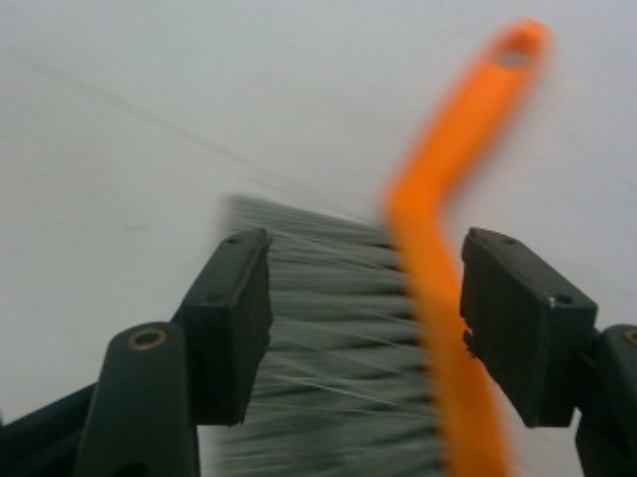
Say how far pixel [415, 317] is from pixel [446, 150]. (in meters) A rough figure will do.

0.07 meters

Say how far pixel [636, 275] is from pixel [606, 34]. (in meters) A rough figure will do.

0.13 meters

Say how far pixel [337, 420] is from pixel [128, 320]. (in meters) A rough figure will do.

0.09 meters

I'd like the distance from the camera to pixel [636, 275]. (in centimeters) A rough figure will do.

16 centimeters

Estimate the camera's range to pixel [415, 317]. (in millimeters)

157 millimeters

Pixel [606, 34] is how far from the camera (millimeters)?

211 millimeters

